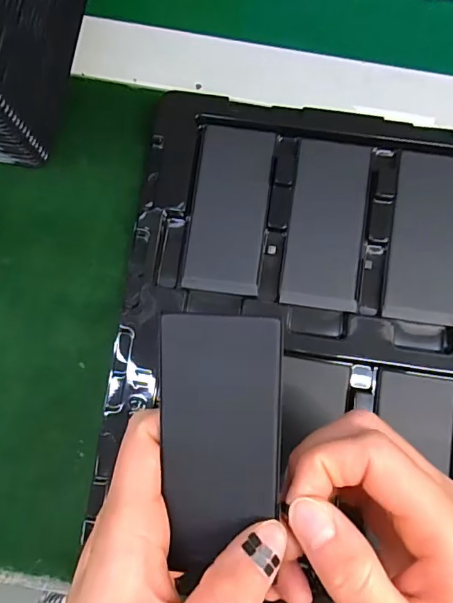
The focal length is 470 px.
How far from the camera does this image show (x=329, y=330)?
0.876 ft

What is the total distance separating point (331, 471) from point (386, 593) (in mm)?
40

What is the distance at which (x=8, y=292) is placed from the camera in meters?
0.280

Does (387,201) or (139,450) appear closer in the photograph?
(139,450)

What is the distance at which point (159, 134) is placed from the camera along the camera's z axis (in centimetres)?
28.1

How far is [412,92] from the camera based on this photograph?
0.961ft

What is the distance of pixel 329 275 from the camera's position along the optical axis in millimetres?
272

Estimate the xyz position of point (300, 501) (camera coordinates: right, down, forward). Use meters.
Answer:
(0.026, 0.071, 0.167)

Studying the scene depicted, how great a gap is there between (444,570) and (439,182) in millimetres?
207

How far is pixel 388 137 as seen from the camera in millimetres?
278

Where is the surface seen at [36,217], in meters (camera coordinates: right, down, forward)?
(-0.115, -0.051, 0.287)

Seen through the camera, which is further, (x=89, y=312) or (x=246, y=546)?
(x=89, y=312)

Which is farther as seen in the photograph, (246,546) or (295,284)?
(295,284)

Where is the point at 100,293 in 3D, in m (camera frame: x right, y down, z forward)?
(-0.075, -0.005, 0.282)

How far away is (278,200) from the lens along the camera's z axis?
0.276 metres

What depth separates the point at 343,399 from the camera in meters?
0.263

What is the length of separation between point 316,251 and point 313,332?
47 mm

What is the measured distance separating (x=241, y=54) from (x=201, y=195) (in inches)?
3.98

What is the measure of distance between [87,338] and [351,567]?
0.611 feet

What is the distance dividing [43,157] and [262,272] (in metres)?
0.150

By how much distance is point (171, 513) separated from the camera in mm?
176
